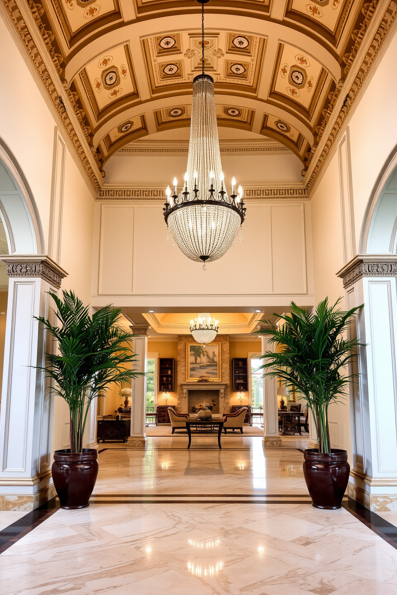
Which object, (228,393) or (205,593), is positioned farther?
(228,393)

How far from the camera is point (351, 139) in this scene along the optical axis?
21.4 ft

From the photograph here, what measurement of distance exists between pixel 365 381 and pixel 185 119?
6425 millimetres

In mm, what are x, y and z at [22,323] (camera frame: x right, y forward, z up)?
(-2196, 5915, -329)

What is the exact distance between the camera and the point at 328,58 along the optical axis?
258 inches

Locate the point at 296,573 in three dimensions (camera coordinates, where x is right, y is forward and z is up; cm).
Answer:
(73, 351, -206)

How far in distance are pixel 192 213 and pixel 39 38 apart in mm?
2791

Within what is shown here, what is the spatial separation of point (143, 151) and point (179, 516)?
7.26 meters

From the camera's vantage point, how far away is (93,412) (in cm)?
937

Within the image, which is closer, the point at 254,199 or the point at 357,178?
the point at 357,178

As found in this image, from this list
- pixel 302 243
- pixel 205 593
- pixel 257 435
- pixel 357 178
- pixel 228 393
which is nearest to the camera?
pixel 205 593

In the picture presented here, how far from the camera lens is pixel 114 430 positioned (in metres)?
13.8

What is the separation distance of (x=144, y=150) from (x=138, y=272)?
264 cm

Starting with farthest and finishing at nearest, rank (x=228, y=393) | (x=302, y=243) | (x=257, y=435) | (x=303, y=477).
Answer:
(x=228, y=393)
(x=257, y=435)
(x=302, y=243)
(x=303, y=477)

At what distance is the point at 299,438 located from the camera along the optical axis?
1476cm

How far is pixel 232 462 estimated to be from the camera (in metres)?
9.35

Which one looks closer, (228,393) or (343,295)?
(343,295)

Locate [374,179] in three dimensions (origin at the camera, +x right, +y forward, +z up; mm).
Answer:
(2079, 5570, 1397)

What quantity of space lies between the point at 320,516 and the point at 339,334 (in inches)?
108

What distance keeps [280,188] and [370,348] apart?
4.63 m

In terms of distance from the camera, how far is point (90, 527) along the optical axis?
471cm

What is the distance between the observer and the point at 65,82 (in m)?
6.53

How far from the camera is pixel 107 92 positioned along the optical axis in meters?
7.98
